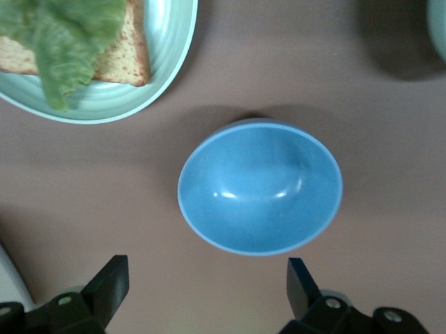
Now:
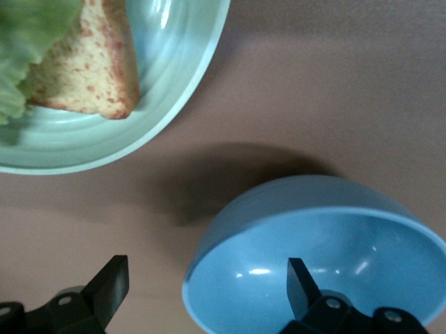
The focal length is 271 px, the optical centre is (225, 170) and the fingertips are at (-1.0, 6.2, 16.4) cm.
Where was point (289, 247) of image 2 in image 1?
[249, 172]
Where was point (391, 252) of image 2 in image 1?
[314, 174]
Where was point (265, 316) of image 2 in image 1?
[237, 224]
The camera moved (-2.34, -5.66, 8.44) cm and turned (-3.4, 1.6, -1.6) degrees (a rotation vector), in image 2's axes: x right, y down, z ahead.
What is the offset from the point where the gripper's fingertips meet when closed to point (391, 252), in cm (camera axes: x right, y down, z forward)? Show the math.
Match in image 1: (314, 174)
Lens distortion: small
With the camera's turn undone = (314, 174) rotated by (3.4, -1.6, 1.6) degrees = (306, 160)
Shift in y = 160 - 252 = -92 px
Pixels from centre = 160 - 170 = -10 px
Depth = (focal length * move down - pixels from centre * move ahead) / shift = (271 * (-5.66) - (-10) * 8.44) / (-92) = (-1533.86 - (-84.4)) / (-92) = -1449.46 / (-92) = 15.8 cm
Right of the camera ~ 9.8 cm
Down from the camera ~ 4.9 cm
From the fingertips = (right, down, depth) - fingertips = (9.8, 4.9, 15.8) - (-1.0, 6.2, 16.4) = (10.8, -1.3, -0.6) cm
Is that point where the fingertips would close? no
